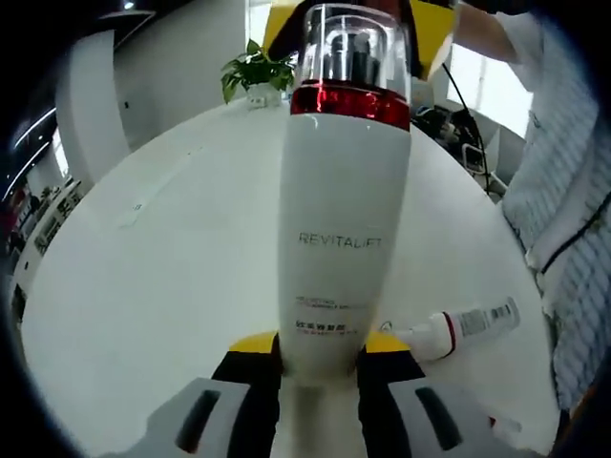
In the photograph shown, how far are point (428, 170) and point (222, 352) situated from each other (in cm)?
37.9

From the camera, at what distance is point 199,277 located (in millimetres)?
152

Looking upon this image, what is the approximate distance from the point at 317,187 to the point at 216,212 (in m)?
0.202

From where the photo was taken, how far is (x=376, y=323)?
0.416 feet

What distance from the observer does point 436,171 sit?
30.0 centimetres

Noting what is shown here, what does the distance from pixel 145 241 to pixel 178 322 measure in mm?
131

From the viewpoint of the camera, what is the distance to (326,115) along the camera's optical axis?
4.7 cm

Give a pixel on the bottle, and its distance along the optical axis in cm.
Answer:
(344,210), 5.0 cm

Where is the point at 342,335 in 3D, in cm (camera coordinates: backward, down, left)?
(-6.9, 3.5, -1.0)

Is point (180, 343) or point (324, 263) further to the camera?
point (180, 343)

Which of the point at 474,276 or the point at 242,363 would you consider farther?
the point at 474,276

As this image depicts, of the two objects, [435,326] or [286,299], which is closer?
[286,299]

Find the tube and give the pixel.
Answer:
[463,326]

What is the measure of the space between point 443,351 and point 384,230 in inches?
3.46

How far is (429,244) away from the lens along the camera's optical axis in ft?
0.584

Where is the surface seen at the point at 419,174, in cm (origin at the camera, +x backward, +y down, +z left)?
(-28.3, -11.0, -17.1)

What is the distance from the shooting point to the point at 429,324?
3.73 inches

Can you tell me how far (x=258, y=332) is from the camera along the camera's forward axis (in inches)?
4.83

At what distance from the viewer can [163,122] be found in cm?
174.2
